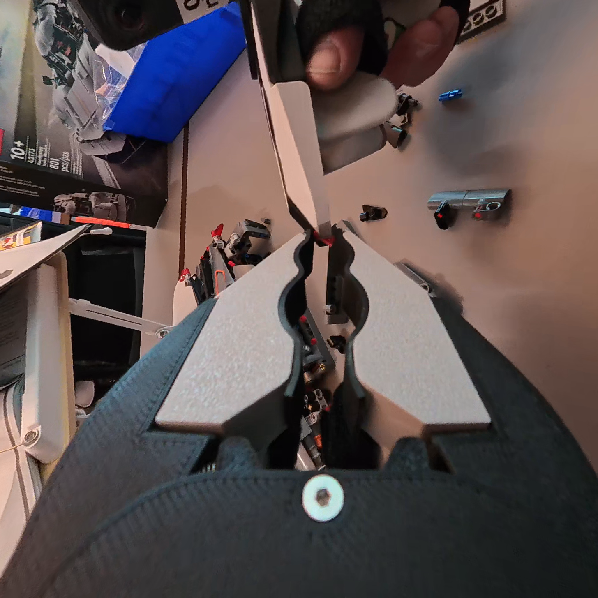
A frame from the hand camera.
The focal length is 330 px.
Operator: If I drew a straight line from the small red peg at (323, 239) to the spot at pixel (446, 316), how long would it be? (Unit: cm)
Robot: 7.3 centimetres
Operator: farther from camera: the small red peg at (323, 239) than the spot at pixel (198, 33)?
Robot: no
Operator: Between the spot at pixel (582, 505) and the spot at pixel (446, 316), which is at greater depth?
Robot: the spot at pixel (446, 316)
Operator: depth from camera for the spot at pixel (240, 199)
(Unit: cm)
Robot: 41.1 centimetres
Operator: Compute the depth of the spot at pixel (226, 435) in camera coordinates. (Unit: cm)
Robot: 6.6 centimetres
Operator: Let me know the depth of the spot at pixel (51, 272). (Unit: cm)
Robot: 38.8 centimetres
